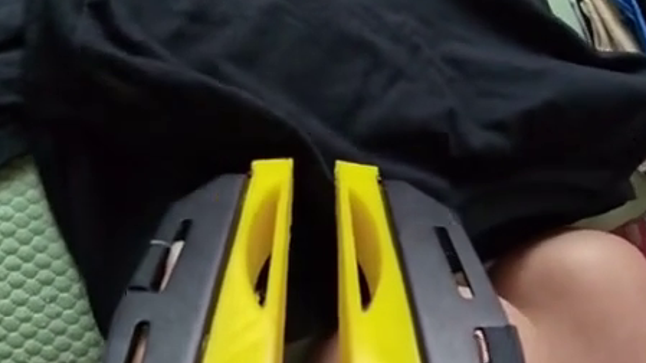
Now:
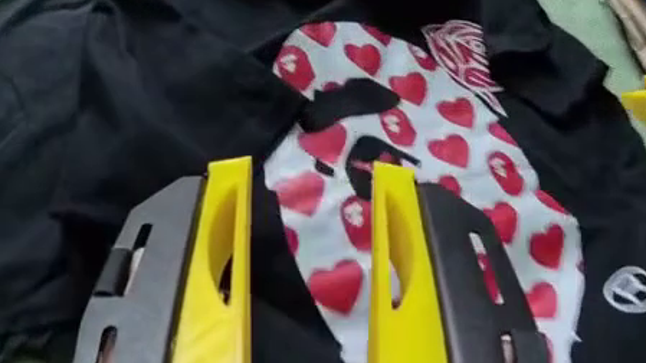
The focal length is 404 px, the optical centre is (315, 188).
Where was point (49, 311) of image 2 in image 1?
out of view
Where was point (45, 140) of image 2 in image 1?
out of view
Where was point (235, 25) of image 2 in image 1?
out of view
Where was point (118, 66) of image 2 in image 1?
out of view
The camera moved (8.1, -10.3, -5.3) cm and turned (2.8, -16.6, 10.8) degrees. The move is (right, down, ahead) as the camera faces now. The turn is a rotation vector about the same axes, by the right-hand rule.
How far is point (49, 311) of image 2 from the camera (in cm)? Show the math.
Match in image 1: out of view, so can't triangulate
Depth by eye ≈ 25.1 cm
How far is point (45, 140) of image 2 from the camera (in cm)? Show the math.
Match in image 1: out of view, so can't triangulate
Depth by eye ≈ 30.1 cm
